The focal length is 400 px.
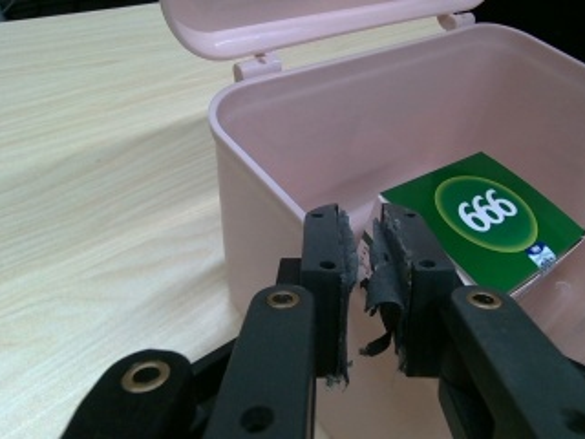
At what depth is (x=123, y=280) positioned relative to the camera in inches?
9.53

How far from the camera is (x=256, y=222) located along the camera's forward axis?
0.14 metres

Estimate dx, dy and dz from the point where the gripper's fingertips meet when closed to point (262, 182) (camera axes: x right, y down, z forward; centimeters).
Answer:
(-2.8, -1.3, 0.3)

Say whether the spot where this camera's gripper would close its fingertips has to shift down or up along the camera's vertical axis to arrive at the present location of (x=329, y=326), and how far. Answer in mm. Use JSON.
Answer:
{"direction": "down", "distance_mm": 19}

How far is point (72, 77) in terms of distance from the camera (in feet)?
1.22

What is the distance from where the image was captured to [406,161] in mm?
281

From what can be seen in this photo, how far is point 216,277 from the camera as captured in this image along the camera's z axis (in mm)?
249

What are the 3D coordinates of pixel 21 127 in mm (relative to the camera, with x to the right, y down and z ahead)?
(-207, -71, 322)

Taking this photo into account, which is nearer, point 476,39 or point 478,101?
point 476,39

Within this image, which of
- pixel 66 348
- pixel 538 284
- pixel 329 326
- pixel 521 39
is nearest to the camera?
pixel 329 326

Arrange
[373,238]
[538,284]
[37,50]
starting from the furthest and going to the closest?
[37,50], [538,284], [373,238]

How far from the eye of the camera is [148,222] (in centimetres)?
27.2

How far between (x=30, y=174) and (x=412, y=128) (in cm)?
26.4

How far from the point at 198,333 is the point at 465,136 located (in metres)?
0.23

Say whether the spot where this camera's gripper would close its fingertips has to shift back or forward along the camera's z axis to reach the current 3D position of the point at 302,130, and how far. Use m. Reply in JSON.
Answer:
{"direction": "forward", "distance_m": 0.093}

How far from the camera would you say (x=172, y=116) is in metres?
0.35

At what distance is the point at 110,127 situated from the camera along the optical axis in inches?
13.11

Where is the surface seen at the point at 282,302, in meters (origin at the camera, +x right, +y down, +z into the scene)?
(-0.002, 0.015, 0.072)

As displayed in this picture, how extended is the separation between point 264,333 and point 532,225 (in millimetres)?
181

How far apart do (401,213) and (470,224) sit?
0.11m

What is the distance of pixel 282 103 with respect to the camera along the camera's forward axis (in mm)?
184

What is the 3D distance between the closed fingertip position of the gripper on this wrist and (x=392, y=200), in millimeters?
92

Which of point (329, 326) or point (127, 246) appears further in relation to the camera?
point (127, 246)

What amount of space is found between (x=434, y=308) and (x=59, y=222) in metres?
0.26

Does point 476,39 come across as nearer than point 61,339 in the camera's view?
No

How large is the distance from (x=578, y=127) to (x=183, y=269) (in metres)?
0.26

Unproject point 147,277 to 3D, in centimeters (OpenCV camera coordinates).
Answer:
(-8.6, 3.4, 24.5)
